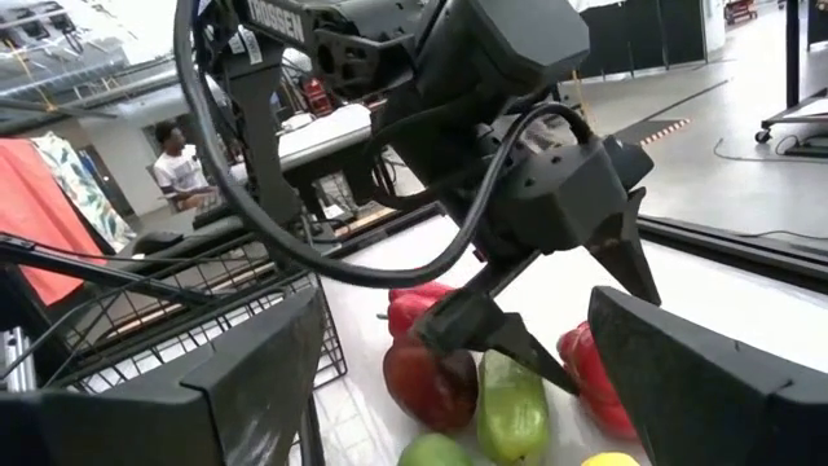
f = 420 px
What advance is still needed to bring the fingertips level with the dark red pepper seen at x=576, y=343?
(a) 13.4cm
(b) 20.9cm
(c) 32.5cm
(a)
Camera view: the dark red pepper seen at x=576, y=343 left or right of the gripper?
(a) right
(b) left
(a)
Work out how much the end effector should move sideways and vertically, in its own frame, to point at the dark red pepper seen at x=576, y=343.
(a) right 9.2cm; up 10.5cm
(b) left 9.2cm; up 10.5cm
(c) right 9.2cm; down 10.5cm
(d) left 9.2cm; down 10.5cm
(c)
